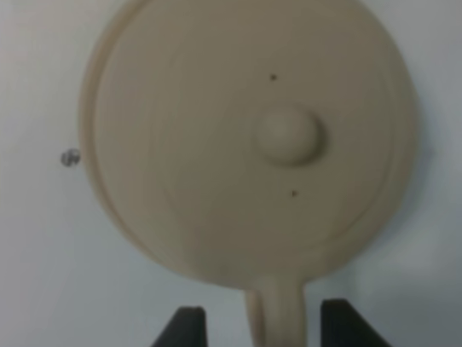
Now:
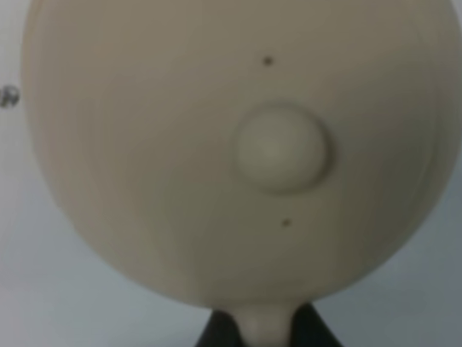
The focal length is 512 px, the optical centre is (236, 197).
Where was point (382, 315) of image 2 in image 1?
[406, 310]
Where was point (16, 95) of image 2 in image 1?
[78, 156]
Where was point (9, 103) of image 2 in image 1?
[73, 162]
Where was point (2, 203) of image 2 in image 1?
[73, 241]
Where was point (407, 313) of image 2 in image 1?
[429, 306]
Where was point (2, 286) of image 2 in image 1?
[76, 313]
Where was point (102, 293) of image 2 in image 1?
[157, 311]
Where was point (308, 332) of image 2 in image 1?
on the gripper
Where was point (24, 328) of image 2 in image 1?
out of view
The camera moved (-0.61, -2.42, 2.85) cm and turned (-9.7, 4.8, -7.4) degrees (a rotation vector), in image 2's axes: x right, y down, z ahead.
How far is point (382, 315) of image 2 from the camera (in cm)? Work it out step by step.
Match in image 1: (406, 310)
Lens distortion: small
With the camera's turn undone = (406, 310) rotated by (9.7, -4.8, 7.4) degrees = (346, 237)
Disparity in y = 237 - 315 = -78 px
Pixels from centre = 237 - 197 = 40 px
Depth = (focal length * move down - pixels from centre * move ahead) / disparity = (512 * (-2.42) - 40 * 2.85) / (-78) = (-1239.04 - 114) / (-78) = -1353.04 / (-78) = 17.3 cm
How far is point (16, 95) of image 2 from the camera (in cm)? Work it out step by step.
Match in image 1: (78, 156)
Lens distortion: small
With the camera's turn undone = (78, 156) rotated by (9.7, -4.8, 7.4) degrees = (37, 40)
Disparity in y = 40 - 95 = -55 px
Pixels from centre = 40 - 197 = -157 px
Depth = (focal length * move down - pixels from centre * move ahead) / disparity = (512 * (-2.42) - (-157) * 2.85) / (-55) = (-1239.04 - (-447.45)) / (-55) = -791.59 / (-55) = 14.4 cm
